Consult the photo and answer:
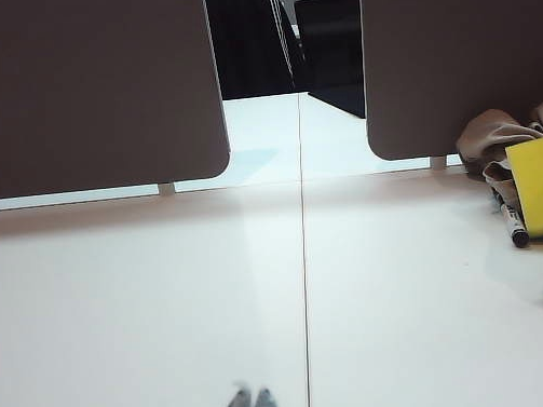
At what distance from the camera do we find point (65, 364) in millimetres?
399

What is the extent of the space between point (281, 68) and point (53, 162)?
5.667 ft

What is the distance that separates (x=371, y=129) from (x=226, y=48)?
5.653 feet

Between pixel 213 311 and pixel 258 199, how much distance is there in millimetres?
261

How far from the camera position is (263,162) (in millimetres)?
834

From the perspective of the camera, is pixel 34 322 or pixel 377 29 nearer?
pixel 34 322

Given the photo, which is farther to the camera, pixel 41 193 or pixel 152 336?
pixel 41 193

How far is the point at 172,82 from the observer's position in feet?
2.156

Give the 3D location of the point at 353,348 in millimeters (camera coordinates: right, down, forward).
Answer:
(62, 109, 368)

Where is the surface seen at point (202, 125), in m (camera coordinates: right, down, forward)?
(-0.094, -0.107, 0.681)

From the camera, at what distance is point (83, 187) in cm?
72.1

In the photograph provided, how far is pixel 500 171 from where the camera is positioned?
0.555m

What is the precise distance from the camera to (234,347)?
0.389 meters

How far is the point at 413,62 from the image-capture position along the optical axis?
0.635m

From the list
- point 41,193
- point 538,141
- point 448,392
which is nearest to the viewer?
point 448,392

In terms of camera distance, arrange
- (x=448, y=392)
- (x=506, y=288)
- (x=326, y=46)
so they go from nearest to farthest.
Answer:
(x=448, y=392)
(x=506, y=288)
(x=326, y=46)

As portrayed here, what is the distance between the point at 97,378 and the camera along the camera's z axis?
378 mm

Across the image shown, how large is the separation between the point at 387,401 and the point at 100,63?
540 mm

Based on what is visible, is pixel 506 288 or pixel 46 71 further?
pixel 46 71

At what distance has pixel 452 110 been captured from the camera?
655mm

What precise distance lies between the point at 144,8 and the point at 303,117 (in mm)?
552

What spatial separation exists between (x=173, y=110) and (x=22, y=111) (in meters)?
0.197

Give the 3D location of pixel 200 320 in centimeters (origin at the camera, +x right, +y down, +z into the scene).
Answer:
(-6.1, 10.1, 43.0)
